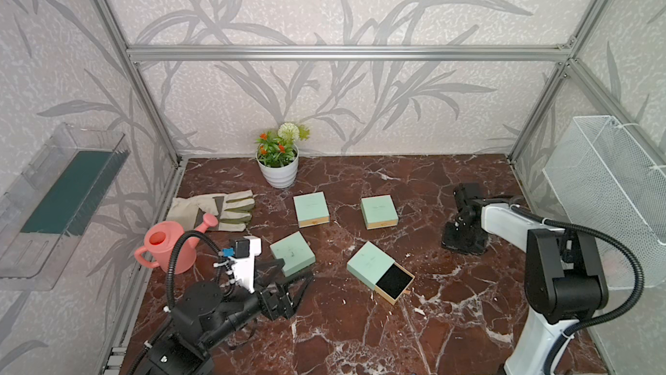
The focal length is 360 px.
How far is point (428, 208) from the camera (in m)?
1.099
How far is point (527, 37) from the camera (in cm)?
95.1
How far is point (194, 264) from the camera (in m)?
0.978
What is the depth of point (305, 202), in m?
1.081
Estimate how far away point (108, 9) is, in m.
0.862
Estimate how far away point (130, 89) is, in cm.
101.7
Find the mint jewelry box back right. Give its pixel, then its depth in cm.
(379, 212), 105.5 cm
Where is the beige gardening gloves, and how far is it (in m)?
(232, 210), 1.079 m
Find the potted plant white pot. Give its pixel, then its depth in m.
(285, 176), 1.095 m
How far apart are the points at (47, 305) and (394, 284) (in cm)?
76.4
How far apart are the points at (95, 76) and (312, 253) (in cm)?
69.7
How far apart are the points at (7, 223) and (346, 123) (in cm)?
87.3
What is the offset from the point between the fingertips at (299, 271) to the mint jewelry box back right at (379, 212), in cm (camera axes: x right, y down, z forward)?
20.5, -8.8, 37.2
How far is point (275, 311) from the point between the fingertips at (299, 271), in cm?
10.2
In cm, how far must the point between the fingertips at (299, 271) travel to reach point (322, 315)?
26.2
